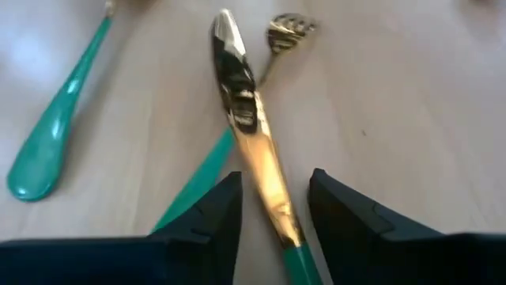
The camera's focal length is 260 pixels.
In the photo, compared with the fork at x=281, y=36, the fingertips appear lower.
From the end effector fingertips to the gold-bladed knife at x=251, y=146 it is 2.1 centimeters.
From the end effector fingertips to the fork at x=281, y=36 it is 7.6 centimeters.
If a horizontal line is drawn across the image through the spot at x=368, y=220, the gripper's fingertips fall above it.
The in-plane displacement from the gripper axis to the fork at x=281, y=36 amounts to 0.4 centimeters right and 6.1 centimeters up.
